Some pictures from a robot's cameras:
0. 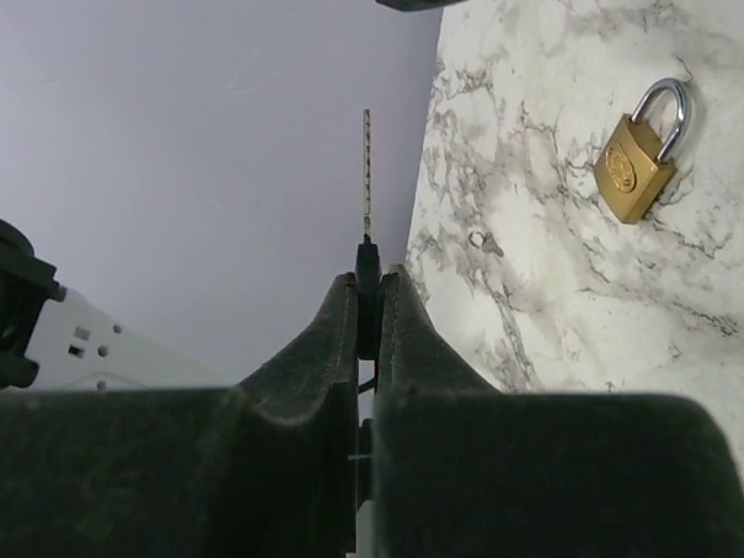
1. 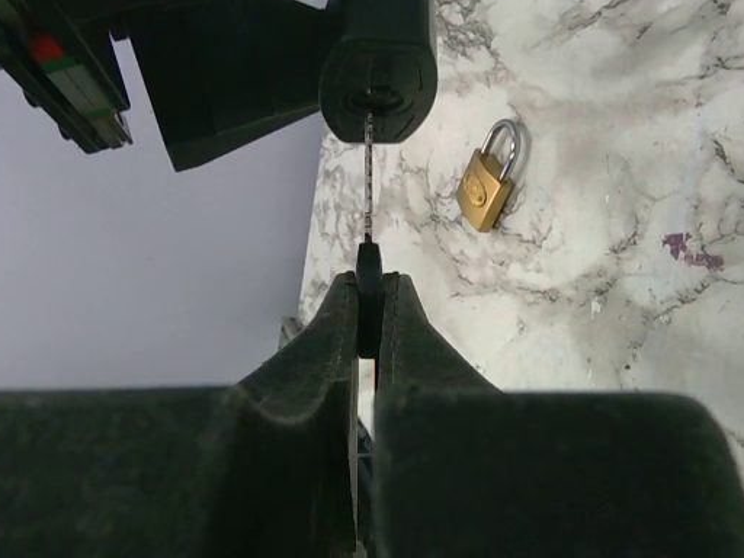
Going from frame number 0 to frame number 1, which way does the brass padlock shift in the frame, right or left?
Left
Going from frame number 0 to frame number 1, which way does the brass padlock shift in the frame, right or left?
Left
